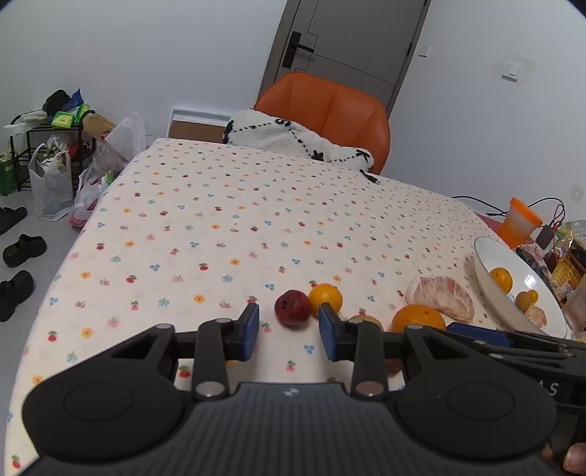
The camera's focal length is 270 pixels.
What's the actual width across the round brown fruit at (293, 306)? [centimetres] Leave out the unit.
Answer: 2.4
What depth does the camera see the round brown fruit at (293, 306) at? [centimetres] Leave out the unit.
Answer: 17.2
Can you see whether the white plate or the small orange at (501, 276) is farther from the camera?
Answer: white plate
